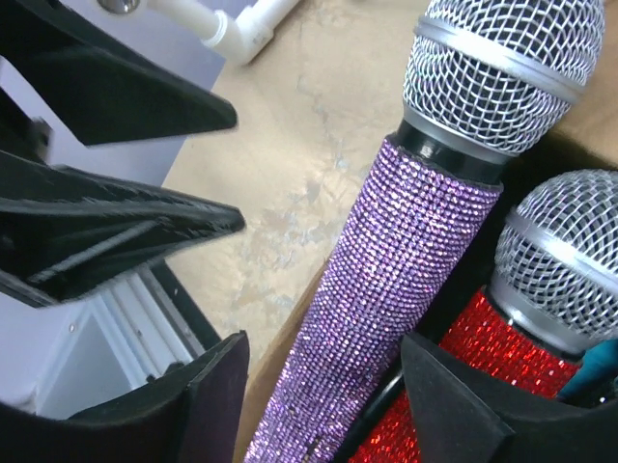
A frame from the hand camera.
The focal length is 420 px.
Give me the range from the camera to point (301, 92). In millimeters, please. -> That's 371 millimeters.
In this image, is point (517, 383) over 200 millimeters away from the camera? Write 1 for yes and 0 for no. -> 0
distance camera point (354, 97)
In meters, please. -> Close to 0.336 meters.
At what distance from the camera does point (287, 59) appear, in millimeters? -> I'd say 385 millimeters.
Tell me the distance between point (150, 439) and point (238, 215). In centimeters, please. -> I'd say 11.7 centimeters.
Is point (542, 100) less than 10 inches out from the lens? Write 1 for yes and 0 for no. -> 1
